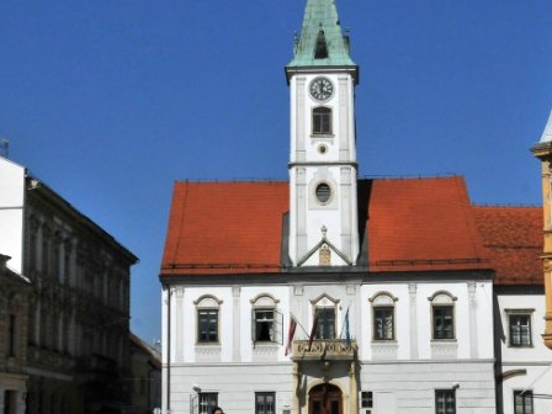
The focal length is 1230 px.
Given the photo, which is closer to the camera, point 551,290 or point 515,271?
point 551,290

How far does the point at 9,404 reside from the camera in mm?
55025

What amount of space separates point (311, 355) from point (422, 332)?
5.70 meters

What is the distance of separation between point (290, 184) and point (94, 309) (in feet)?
48.7

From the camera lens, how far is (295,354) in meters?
60.4

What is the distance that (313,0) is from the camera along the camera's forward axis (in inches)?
2621

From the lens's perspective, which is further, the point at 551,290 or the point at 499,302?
the point at 499,302

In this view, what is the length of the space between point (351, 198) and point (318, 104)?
530cm

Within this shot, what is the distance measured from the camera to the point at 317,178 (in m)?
63.7

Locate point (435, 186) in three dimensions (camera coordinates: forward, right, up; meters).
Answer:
(67.95, 8.82, 1.12)

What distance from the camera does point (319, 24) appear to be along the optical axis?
2595 inches

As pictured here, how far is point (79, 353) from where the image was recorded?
221ft

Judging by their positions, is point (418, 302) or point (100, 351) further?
point (100, 351)

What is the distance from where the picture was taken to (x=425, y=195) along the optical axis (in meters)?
67.1

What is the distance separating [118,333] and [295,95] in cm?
2217

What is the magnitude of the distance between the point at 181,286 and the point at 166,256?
1938mm

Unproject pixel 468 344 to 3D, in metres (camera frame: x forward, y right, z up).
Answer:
(60.72, 9.54, -6.80)

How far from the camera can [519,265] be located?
64704 millimetres

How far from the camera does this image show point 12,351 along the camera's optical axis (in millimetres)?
55888

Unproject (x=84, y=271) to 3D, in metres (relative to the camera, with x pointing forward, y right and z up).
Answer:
(69.42, -10.75, -3.63)

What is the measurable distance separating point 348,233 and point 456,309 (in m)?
6.74
